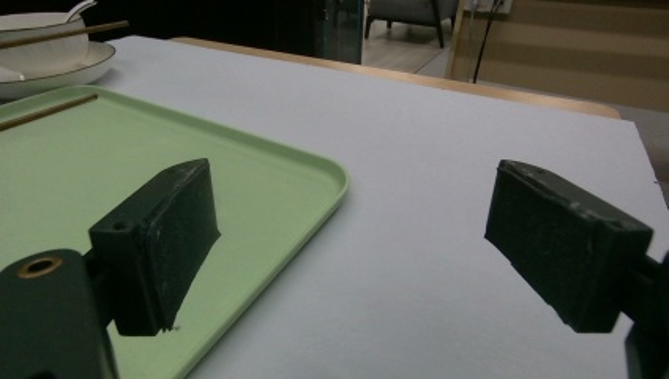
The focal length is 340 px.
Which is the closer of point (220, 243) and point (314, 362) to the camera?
point (314, 362)

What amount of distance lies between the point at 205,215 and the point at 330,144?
0.232 meters

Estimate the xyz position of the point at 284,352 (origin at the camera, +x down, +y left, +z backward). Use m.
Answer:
(0.076, 0.023, -0.158)

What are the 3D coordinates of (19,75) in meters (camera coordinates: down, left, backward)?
(-0.131, 0.361, -0.392)

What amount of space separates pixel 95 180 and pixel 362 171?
20.8 centimetres

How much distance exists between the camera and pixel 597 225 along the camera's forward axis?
73mm

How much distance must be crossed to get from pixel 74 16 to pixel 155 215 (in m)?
0.525

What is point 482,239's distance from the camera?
0.217 meters

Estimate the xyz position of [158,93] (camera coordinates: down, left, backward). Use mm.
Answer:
(-116, 213, -415)

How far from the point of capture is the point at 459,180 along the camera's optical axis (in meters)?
0.268

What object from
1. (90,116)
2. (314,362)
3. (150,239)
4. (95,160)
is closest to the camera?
(150,239)

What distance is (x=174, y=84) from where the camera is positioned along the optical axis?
442mm

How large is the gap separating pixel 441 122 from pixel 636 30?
1334 millimetres

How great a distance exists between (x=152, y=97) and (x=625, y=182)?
47.9 centimetres

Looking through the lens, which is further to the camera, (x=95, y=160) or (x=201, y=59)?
(x=201, y=59)

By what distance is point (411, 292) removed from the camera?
0.605 ft

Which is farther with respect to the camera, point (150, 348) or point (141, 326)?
point (150, 348)

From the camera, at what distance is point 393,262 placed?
0.202 meters

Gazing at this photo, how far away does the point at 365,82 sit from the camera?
452mm

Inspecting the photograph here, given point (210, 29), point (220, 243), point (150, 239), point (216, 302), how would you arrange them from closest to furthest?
1. point (150, 239)
2. point (216, 302)
3. point (220, 243)
4. point (210, 29)

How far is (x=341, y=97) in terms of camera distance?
41.1 cm

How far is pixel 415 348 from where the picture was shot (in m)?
0.159

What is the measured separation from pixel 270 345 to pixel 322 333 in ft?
0.082
